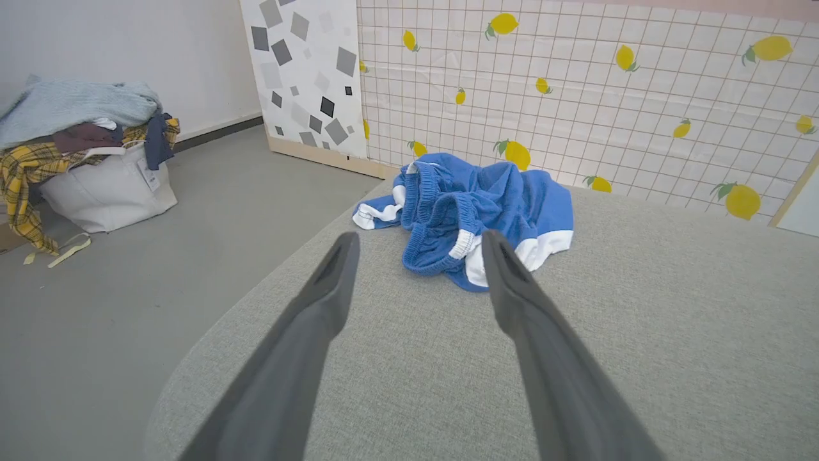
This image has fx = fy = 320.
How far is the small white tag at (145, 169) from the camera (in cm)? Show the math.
True size ≈ 11.2 cm
Edge pixels: (140, 158), (156, 189)
Size in the image = √((156 − 140)² + (189 − 158)²) = 35 px
Distance = focal length × true size / size in the image = 320 × 11.2 / 35 = 102.4 cm
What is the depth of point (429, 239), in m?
0.33
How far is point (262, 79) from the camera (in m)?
1.31
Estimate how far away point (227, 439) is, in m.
0.05
